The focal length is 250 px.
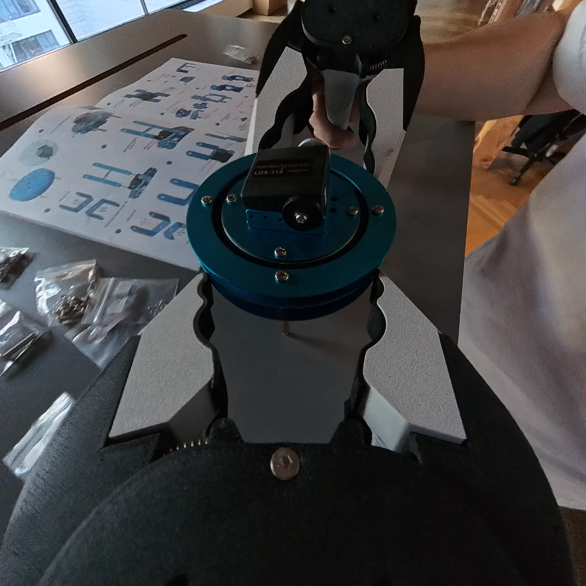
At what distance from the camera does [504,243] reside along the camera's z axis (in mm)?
275

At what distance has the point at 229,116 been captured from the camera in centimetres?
34.2

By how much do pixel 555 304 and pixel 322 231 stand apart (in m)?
0.219

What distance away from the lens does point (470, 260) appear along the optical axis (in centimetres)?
32.3

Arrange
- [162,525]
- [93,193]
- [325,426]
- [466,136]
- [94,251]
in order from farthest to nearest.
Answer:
[466,136]
[93,193]
[94,251]
[325,426]
[162,525]

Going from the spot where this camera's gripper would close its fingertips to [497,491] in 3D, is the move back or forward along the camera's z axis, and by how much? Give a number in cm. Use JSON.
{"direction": "back", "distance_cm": 10.3}

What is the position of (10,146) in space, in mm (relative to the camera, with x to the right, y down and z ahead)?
(-350, -182, 305)

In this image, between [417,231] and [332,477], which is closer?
[332,477]

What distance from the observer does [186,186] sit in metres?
0.256

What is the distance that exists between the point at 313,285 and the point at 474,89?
1.065 ft

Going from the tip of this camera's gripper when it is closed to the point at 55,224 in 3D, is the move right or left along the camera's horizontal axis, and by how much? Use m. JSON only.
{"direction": "left", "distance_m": 0.229}

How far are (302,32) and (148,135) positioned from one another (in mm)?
210

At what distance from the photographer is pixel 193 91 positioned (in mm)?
386

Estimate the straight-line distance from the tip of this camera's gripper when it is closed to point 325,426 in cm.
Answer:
9.9

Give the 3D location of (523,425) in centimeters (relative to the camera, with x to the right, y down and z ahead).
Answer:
(22.7, 13.1, 24.2)

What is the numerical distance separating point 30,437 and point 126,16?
505.4cm

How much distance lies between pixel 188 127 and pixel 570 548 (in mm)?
1221

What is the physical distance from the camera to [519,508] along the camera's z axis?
4.7cm

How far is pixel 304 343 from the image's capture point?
180 millimetres

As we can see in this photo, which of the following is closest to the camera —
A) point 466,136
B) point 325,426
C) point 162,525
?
point 162,525

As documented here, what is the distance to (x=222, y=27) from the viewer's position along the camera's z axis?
553 millimetres

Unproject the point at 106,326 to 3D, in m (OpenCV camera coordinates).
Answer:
(-0.138, 0.025, 0.182)

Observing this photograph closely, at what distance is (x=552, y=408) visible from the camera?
0.212 m

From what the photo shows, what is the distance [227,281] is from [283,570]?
0.320 feet

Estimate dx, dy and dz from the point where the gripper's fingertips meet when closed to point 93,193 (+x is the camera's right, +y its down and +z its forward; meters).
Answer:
(-0.206, -0.089, 0.102)

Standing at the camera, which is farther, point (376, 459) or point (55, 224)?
point (55, 224)

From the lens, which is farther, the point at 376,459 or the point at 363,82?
the point at 363,82
